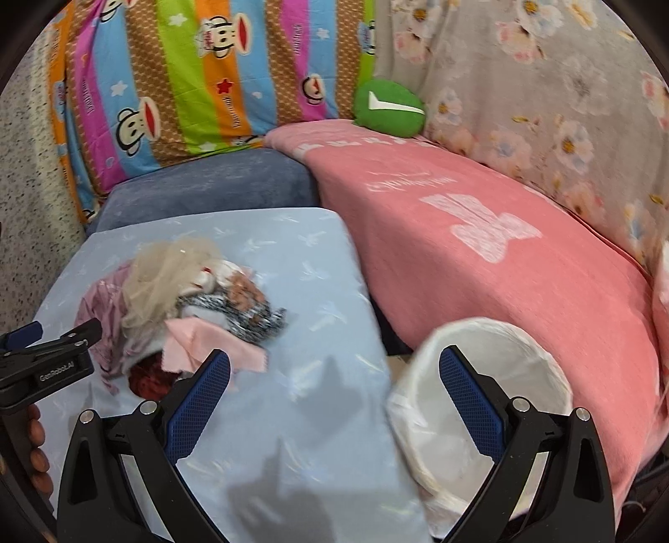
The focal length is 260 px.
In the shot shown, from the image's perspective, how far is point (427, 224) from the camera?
1.391 feet

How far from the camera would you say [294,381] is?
24.8 cm

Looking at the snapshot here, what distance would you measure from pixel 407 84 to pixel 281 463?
1.422m

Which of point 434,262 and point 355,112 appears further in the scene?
point 355,112

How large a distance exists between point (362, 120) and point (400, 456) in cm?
126.9

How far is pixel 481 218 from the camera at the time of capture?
46.5 centimetres

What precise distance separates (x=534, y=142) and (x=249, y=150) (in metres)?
1.096

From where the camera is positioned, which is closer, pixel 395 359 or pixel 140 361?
pixel 140 361

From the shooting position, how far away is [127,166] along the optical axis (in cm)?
66.0

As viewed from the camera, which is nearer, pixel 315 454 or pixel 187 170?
pixel 315 454

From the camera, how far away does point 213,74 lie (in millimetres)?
625

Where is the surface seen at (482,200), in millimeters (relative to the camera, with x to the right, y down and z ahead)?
(360, -199, 543)

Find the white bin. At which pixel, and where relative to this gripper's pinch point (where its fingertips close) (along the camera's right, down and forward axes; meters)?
(526, 365), offset (0.264, 0.082, 0.147)

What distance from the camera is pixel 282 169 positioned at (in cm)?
74.6

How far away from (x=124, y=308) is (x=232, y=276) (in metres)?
0.151

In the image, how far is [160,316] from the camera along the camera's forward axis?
24.6 centimetres

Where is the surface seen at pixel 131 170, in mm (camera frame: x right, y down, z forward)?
(-776, -418, 681)

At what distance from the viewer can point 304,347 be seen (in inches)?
11.03
